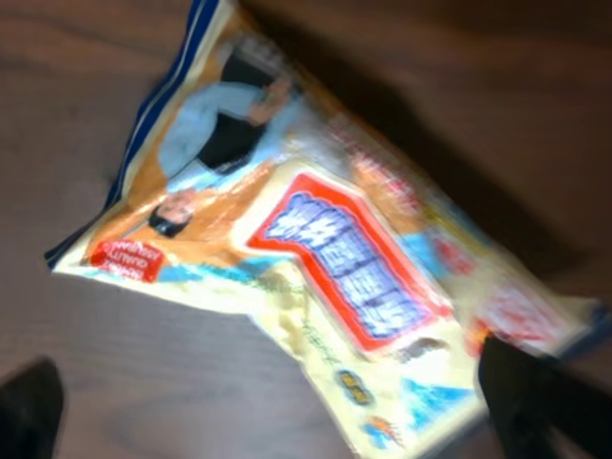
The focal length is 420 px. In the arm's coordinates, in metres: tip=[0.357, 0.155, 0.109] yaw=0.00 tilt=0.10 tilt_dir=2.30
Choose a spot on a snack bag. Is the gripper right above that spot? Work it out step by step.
Snack bag: pixel (276, 221)
Going straight down, the gripper lands at: (270, 248)
Offset right in the image ≈ 0.002 m
Offset up in the image ≈ 0.012 m
Image right, in the arm's axes = (cos(yaw), sin(yaw)) = (cos(0.00), sin(0.00)) = (1.000, 0.000)
Image up, in the arm's axes = (-sin(yaw), cos(yaw)) = (0.000, 1.000)
Move = offset right × image right + offset up × image up = 0.002 × (1.000, 0.000) + 0.012 × (0.000, 1.000) = (0.002, 0.012) m
Target = tip + move = (0.357, 0.155) + (0.002, 0.012) = (0.359, 0.167) m
Length of the move = √(0.002² + 0.012²) = 0.012 m
Lined up (within 0.02 m)? 0.012 < 0.02, so yes
